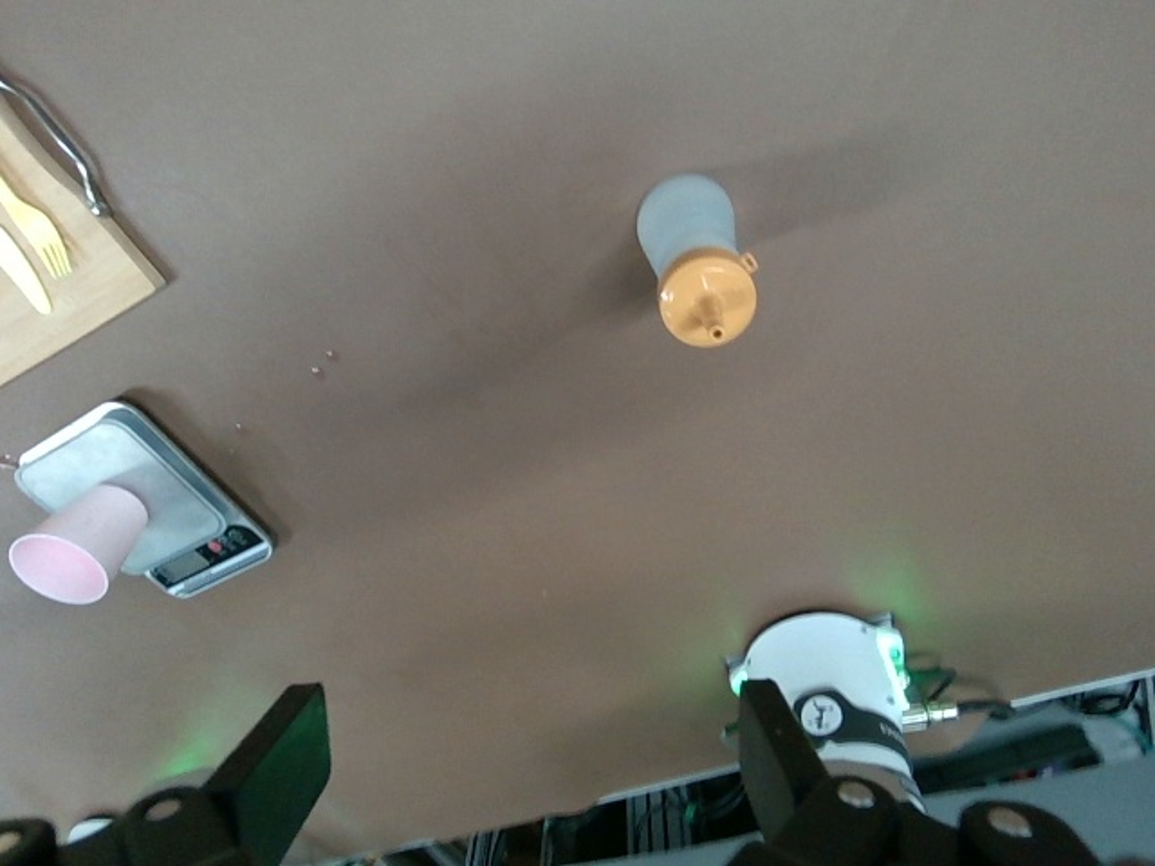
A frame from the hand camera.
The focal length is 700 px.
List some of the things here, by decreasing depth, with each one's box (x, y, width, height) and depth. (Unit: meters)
digital kitchen scale: [14, 401, 260, 198]; 0.667 m
pink cup: [9, 484, 139, 120]; 0.562 m
wooden tray: [0, 94, 164, 292]; 0.542 m
cream knife: [0, 227, 52, 87]; 0.537 m
yellow fork: [0, 175, 72, 105]; 0.525 m

